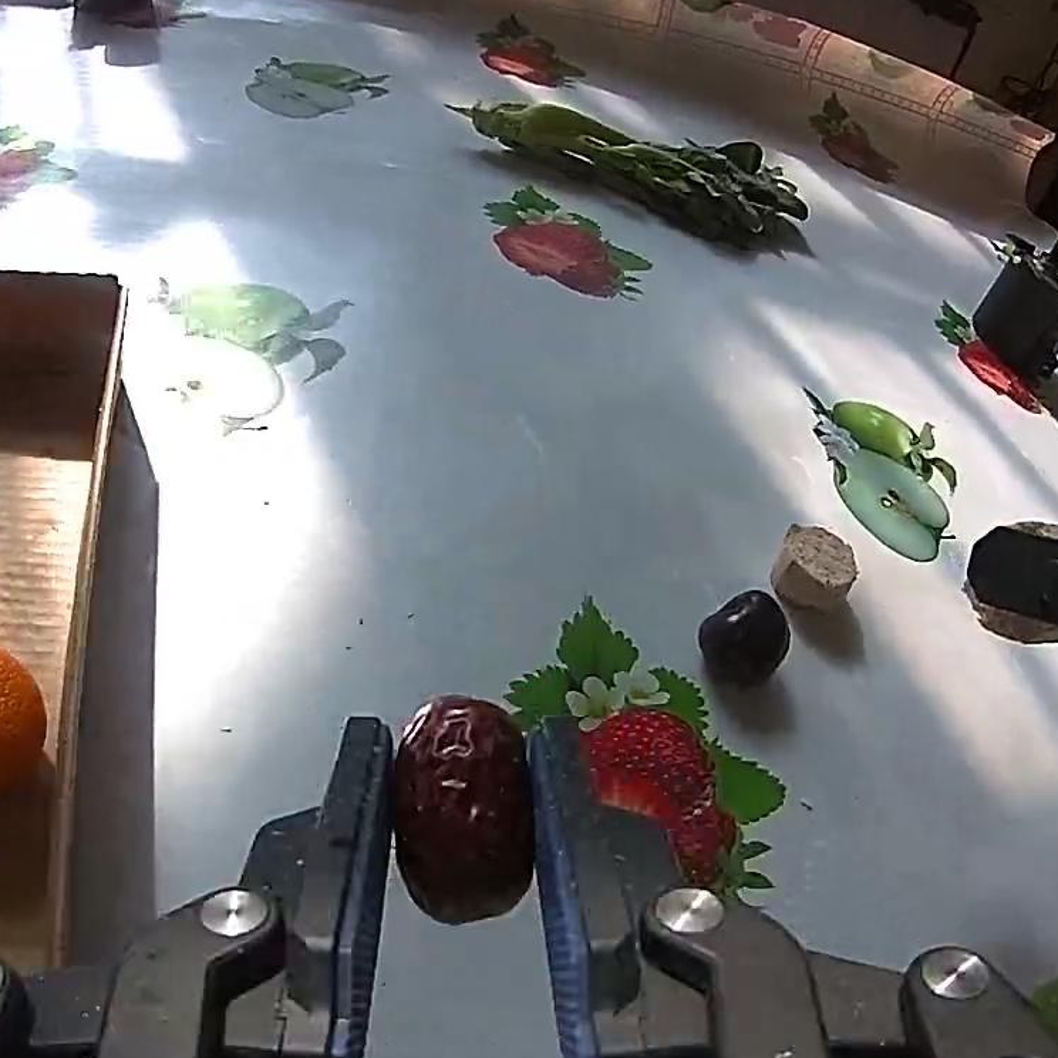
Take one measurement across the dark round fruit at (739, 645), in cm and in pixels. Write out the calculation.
Real span ~ 2.7 cm
Edges: (708, 670), (783, 611)
Span in the image = sqrt((783 - 708)**2 + (670 - 611)**2) = 95 px
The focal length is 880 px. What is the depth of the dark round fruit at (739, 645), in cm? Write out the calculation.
Depth = focal length * real span / span in the image = 880 * 2.7 / 95 = 25.0 cm
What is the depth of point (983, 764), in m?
0.24
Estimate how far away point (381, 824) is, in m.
0.10
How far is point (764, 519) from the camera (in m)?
0.29
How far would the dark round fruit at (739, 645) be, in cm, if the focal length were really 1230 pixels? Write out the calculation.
Depth = focal length * real span / span in the image = 1230 * 2.7 / 95 = 35.0 cm
